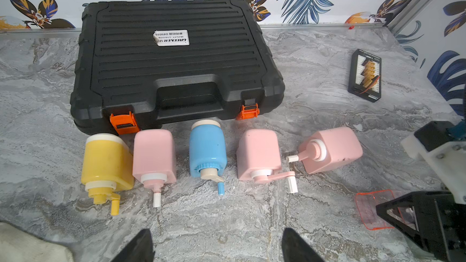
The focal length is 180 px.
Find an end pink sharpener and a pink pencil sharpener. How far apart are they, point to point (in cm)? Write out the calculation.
End pink sharpener: at (154, 168), depth ~ 24.2 cm
Pink pencil sharpener: at (332, 147), depth ~ 28.5 cm
Gap in the image plane ~ 26.7 cm
Depth gap = 28.5 - 24.2 = 4.3 cm
Total distance = sqrt(gap in the image plane**2 + depth gap**2) = sqrt(26.7**2 + 4.3**2) = 27.0 cm
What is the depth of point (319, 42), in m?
0.516
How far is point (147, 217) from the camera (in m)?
0.287
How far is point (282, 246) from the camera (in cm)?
9.8
